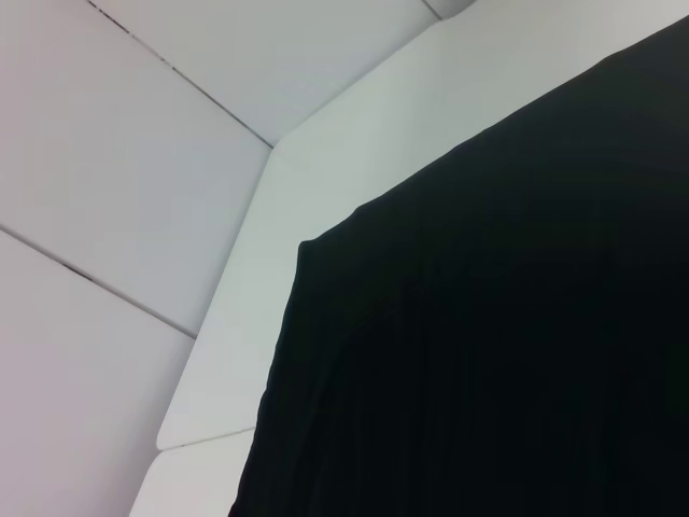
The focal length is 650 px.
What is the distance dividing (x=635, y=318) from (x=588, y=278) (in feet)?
0.17

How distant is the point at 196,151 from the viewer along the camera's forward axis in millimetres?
1027

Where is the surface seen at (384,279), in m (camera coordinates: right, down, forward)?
(0.034, 0.018, 0.640)

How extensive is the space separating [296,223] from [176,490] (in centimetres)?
36.3

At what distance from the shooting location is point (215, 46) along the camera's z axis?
97.5 centimetres

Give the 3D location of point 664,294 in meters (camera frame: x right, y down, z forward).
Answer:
(0.191, 0.020, 0.399)

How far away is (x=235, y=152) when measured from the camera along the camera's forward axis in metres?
1.08

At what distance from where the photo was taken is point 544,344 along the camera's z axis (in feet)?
1.47

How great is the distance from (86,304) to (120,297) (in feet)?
0.15

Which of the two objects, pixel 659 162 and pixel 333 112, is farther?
pixel 333 112

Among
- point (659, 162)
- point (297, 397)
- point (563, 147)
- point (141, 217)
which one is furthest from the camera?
point (141, 217)

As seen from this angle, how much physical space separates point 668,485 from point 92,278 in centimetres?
74.1

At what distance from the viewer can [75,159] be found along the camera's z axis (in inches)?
35.09

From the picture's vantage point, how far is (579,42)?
24.11 inches

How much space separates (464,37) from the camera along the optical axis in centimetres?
79.7

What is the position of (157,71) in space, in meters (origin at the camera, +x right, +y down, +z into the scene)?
(-0.295, -0.290, 1.006)

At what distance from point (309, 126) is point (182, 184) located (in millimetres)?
221

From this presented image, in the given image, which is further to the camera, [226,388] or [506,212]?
[226,388]

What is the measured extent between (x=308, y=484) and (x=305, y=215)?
40.5 cm

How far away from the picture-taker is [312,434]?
0.59 metres

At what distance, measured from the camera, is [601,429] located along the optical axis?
38.2cm

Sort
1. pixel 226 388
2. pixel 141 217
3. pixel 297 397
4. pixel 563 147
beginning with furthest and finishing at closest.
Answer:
pixel 141 217 → pixel 226 388 → pixel 297 397 → pixel 563 147

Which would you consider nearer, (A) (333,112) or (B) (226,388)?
(B) (226,388)
